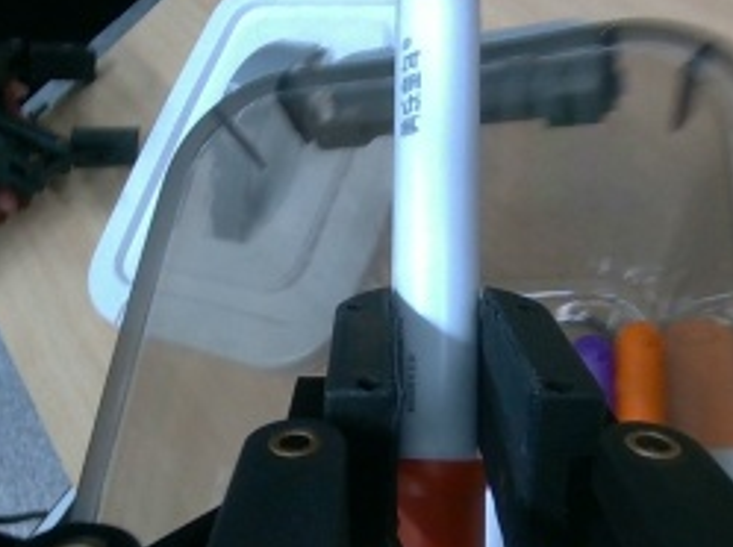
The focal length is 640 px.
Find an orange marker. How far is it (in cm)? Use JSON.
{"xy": [640, 398], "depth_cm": 23.2}
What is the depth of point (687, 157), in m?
0.174
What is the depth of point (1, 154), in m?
0.346
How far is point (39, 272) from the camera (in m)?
0.393
